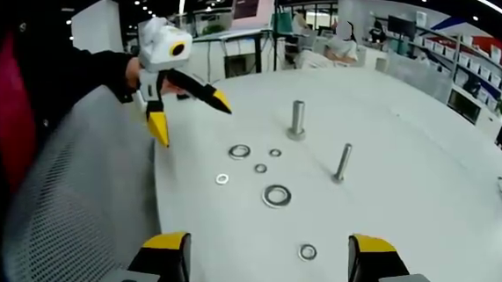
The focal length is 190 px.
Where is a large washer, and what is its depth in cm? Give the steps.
Position in the image: (276, 195)
Edge pixels: (262, 196), (291, 196)
Size in pixels = 291 - 262 = 29 px
Physical size ~ 3.6 cm
Distance = focal length * physical size / size in pixels = 190 * 3.6 / 29 = 23.6 cm
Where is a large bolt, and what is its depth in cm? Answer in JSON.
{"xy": [296, 121], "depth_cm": 30.2}
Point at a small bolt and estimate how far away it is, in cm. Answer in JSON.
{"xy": [342, 163], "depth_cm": 22.3}
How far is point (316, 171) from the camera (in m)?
0.259
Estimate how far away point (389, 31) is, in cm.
239.4
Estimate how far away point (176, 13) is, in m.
3.060
